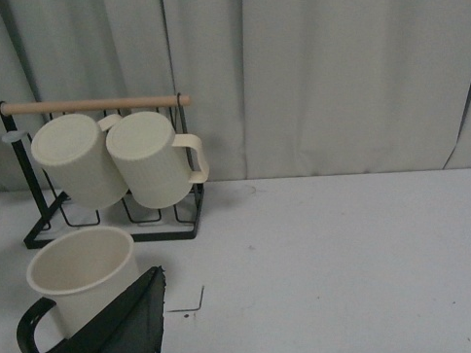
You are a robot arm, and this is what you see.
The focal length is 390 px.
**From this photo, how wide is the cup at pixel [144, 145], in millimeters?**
94 millimeters

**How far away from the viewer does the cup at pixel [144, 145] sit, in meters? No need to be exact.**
0.42 meters from the camera.

